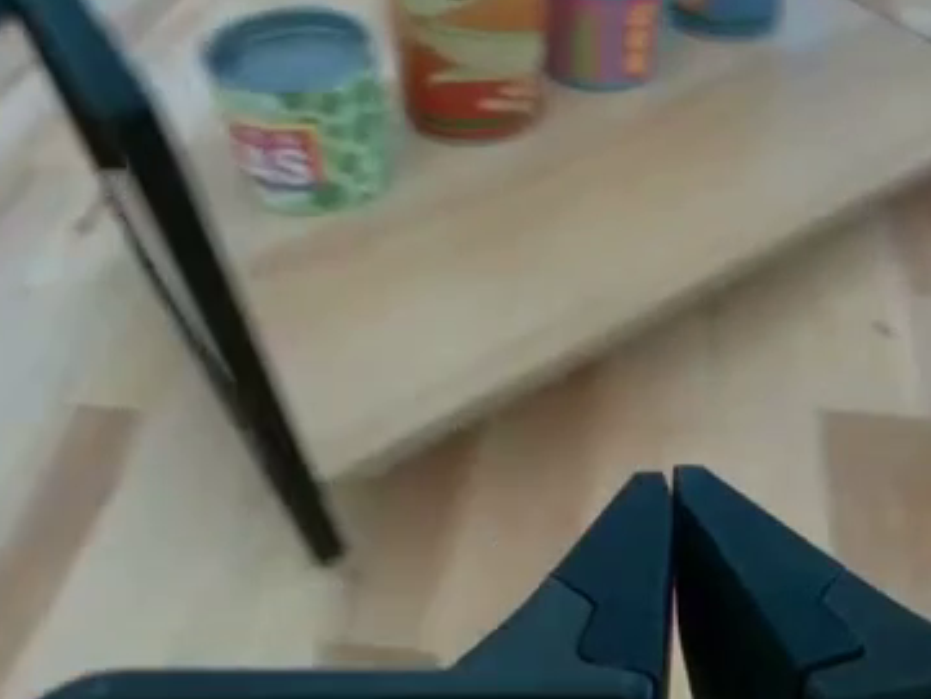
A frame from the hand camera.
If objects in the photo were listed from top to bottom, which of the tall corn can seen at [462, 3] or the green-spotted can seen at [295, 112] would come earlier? the tall corn can
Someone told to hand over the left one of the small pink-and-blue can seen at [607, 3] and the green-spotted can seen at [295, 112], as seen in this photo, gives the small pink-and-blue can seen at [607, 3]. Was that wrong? yes
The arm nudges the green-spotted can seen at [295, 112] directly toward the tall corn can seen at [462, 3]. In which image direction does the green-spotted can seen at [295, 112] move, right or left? right
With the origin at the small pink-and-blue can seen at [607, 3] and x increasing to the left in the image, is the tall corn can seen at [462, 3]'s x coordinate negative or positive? positive
